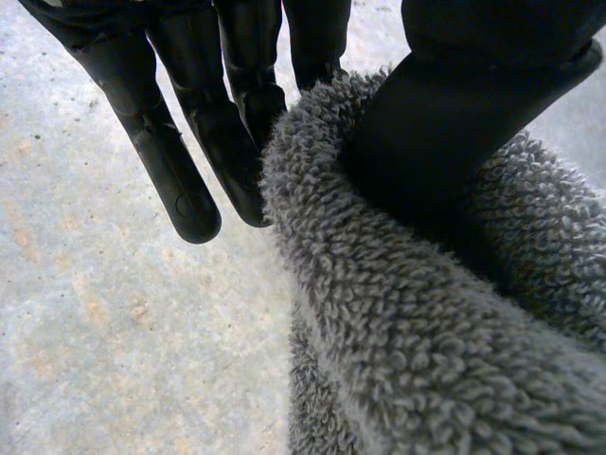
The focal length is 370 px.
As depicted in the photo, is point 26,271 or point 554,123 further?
point 554,123

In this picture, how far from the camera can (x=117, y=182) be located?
2.069 feet

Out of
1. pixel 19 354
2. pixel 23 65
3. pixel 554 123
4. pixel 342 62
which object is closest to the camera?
pixel 19 354

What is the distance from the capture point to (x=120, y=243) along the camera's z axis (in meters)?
0.608

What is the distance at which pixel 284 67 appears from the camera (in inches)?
29.72

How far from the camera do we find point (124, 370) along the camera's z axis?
0.565 metres

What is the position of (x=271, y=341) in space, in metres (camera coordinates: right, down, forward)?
(-0.056, 0.191, 0.640)

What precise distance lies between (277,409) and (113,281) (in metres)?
0.341

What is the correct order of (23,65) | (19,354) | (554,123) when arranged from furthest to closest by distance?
(554,123), (23,65), (19,354)

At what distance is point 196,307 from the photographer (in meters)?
0.618

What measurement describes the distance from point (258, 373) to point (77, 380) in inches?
10.62

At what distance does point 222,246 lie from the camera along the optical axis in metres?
0.655

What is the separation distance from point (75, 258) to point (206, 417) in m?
0.326

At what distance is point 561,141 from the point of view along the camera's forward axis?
38.15 inches

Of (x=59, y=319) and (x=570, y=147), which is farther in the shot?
(x=570, y=147)

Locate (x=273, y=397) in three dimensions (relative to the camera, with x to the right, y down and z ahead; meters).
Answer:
(-0.051, 0.279, 0.618)

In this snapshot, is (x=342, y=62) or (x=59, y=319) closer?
(x=59, y=319)

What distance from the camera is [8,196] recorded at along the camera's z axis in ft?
1.896

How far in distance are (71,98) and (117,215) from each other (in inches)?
9.03

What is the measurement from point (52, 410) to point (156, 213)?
1.067ft

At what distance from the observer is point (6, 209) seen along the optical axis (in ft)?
1.879

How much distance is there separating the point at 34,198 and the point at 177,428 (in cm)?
42.7

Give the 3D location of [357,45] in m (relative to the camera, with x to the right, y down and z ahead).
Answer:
(0.125, -0.434, 0.865)
